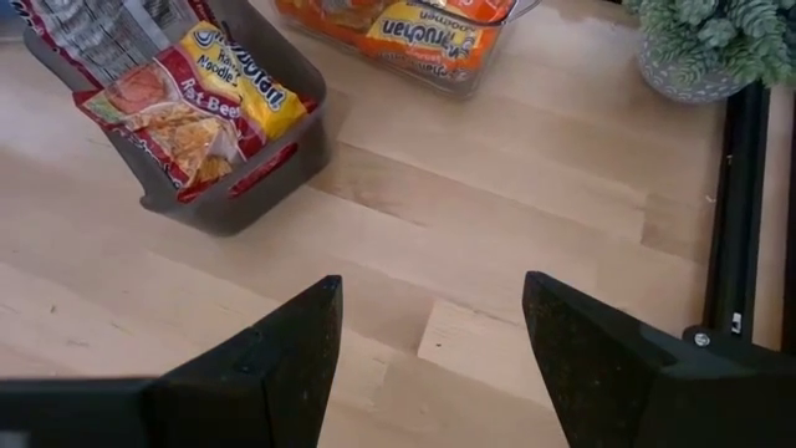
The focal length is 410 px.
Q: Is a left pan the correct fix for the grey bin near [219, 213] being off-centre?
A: yes
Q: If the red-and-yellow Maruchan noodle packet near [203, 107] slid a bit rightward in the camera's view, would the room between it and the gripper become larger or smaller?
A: smaller
